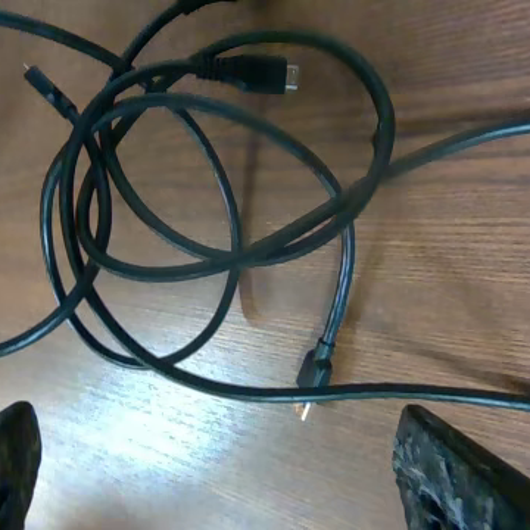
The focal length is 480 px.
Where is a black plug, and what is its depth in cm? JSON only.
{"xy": [259, 74], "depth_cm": 21.2}
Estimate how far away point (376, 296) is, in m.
0.21
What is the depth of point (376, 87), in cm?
19.1
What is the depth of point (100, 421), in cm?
34.6
